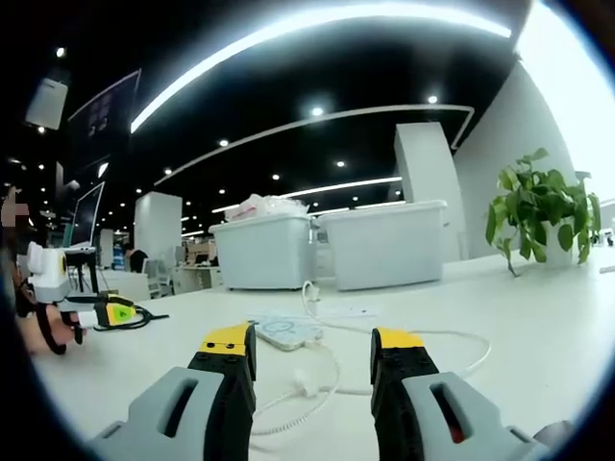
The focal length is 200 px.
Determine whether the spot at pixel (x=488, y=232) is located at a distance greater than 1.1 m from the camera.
No.

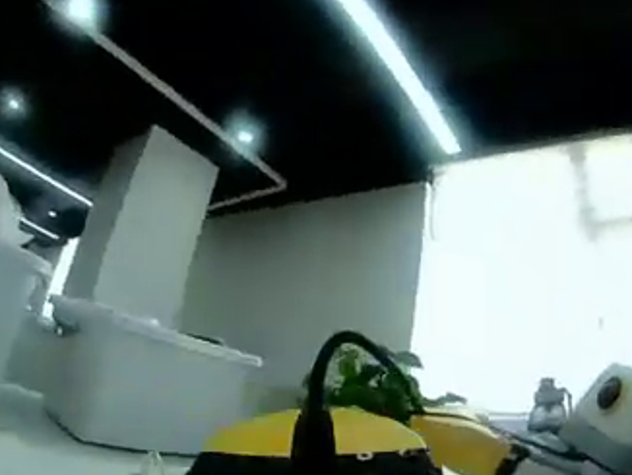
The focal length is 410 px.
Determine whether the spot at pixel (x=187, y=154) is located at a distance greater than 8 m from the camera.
No.

